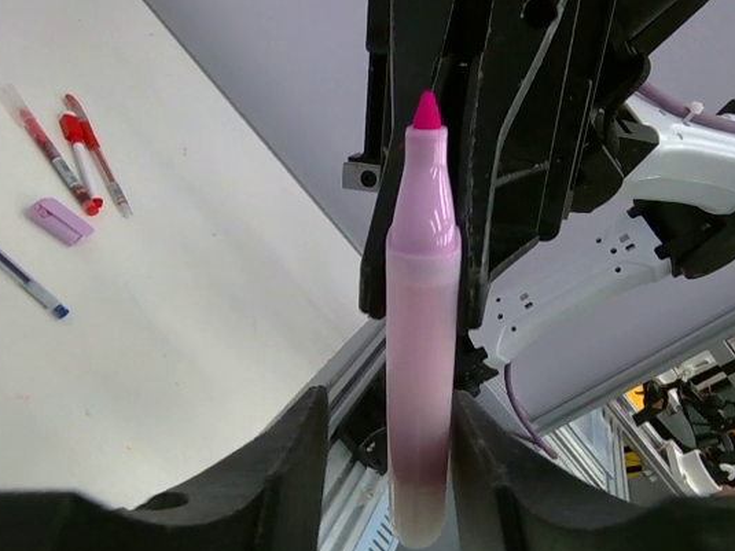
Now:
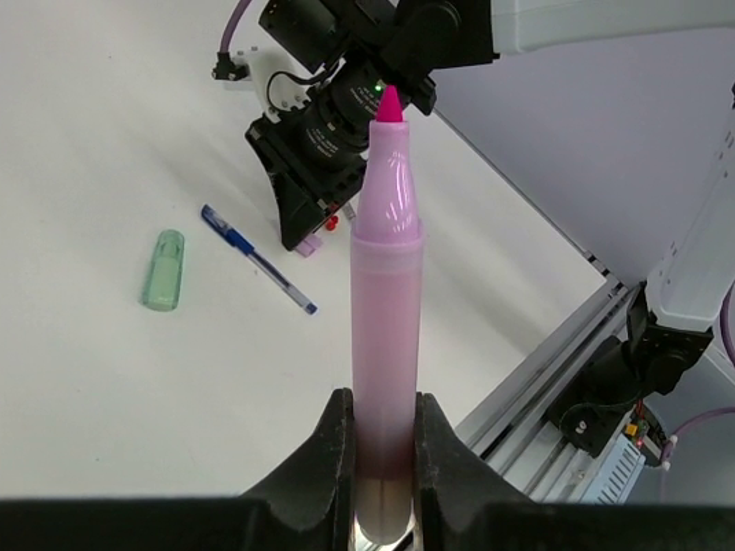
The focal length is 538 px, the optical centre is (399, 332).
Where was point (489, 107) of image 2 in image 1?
[285, 105]
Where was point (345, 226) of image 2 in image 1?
[113, 210]
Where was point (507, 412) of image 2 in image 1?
hidden
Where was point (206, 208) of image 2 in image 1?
out of view
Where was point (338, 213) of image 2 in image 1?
[101, 195]
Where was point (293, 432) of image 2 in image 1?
[28, 474]
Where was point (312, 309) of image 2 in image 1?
[62, 313]
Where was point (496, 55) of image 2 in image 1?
moved
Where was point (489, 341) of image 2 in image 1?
[279, 355]
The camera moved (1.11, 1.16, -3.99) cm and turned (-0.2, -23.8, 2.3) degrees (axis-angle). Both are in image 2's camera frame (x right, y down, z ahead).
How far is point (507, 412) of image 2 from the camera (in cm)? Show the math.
Same point in image 1: hidden, so can't triangulate
Depth by eye ≈ 54.9 cm
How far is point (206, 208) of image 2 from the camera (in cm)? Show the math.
Same point in image 1: out of view, so can't triangulate
Depth by eye ≈ 51.1 cm
